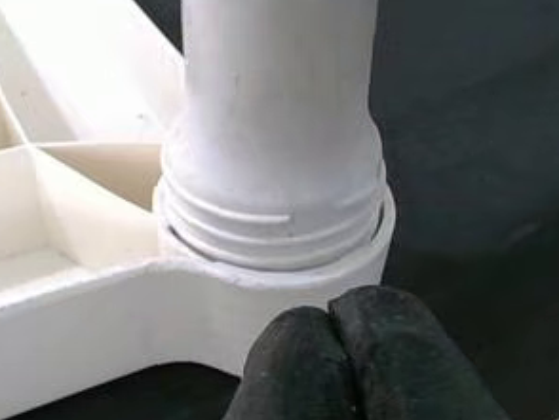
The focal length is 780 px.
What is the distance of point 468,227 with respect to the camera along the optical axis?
0.243m

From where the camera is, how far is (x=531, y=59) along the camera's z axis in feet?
1.069

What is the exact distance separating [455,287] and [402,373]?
0.160 metres

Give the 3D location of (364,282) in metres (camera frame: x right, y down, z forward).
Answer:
(0.020, 0.017, 0.185)

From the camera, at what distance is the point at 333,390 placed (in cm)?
7.1

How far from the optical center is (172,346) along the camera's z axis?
194mm

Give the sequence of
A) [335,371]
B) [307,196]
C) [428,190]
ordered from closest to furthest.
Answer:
[335,371] → [307,196] → [428,190]

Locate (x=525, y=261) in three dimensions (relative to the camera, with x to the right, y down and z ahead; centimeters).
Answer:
(7.8, 1.6, 24.5)

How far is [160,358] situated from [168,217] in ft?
0.124

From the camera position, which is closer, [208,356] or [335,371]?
[335,371]

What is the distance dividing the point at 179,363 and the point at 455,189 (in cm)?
11.4

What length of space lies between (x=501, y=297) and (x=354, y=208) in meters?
0.086

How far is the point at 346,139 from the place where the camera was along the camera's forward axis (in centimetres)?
17.1

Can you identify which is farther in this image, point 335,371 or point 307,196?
point 307,196

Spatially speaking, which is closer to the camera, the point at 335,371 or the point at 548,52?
the point at 335,371

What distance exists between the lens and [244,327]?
18.7cm

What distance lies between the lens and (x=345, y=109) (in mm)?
165

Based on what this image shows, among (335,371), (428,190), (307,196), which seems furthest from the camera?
(428,190)

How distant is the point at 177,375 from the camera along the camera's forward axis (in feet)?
0.651

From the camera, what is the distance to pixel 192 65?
0.164 m

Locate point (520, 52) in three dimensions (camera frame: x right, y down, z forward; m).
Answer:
(0.102, -0.067, 0.331)

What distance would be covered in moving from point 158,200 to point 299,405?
123 mm

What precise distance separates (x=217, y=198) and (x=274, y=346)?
0.095 m
